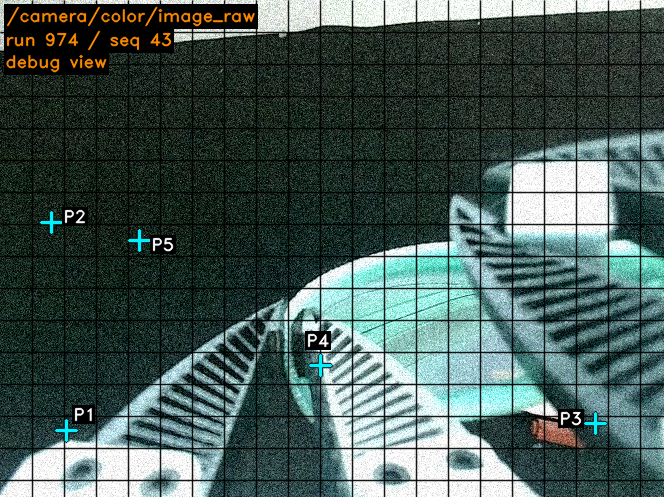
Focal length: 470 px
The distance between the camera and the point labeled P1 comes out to 0.36 meters.
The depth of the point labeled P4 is 0.11 meters.
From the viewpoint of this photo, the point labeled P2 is 0.44 meters away.
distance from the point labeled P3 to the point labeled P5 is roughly 0.40 meters
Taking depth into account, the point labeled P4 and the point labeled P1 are 0.33 meters apart.
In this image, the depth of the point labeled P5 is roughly 0.42 meters.
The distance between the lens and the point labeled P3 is 0.09 meters.
